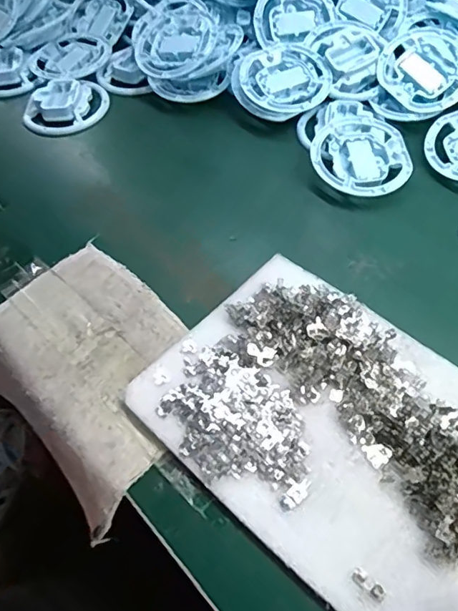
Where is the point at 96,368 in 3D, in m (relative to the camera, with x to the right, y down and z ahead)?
(-0.106, 0.049, 0.433)

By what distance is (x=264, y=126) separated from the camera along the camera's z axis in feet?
1.958

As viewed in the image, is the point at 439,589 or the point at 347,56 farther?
the point at 347,56

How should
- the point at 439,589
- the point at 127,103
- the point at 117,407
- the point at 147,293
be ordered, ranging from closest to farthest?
the point at 439,589 → the point at 117,407 → the point at 147,293 → the point at 127,103

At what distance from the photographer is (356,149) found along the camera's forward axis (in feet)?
1.765

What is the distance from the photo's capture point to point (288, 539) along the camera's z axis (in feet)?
1.162

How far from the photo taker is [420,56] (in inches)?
22.51

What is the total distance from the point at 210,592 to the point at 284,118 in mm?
467

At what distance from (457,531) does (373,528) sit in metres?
0.052

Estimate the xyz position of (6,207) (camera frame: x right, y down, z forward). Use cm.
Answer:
(-24.3, -10.9, 57.2)

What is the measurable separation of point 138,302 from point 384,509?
0.834 feet

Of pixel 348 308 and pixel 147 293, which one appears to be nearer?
pixel 348 308

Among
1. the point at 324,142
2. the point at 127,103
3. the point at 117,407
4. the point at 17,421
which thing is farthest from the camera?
the point at 17,421

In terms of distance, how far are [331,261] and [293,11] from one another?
369 mm

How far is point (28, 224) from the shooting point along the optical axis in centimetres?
53.9

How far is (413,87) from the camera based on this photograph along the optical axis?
1.868 feet

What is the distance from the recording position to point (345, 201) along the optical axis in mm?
519

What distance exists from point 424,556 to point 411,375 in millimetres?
121

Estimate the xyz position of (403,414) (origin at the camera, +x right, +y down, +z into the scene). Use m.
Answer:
(0.127, 0.078, 0.378)

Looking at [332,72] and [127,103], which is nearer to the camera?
[332,72]

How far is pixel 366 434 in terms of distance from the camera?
37.9 cm

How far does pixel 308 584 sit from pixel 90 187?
429 mm

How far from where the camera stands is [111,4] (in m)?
0.744
